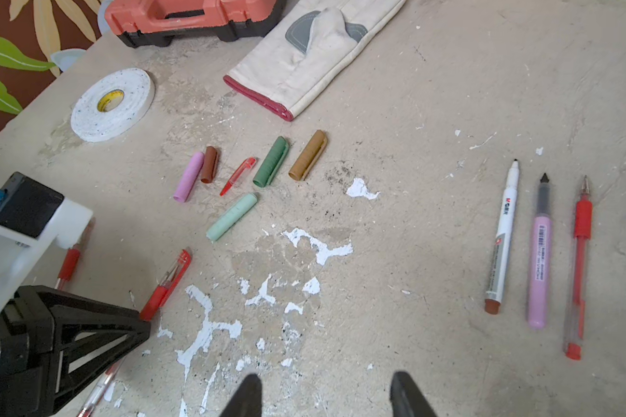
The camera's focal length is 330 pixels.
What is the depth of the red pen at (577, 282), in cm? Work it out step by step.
True span ≈ 13.6 cm
Endpoints: (572, 358), (586, 175)
Apparent span = √((586 − 572)² + (358 − 175)²) = 184 px
Distance = focal length × true span ÷ apparent span = 330 × 13.6 ÷ 184 = 24.4 cm
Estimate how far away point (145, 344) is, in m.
0.29
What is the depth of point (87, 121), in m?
0.44
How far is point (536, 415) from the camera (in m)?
0.21
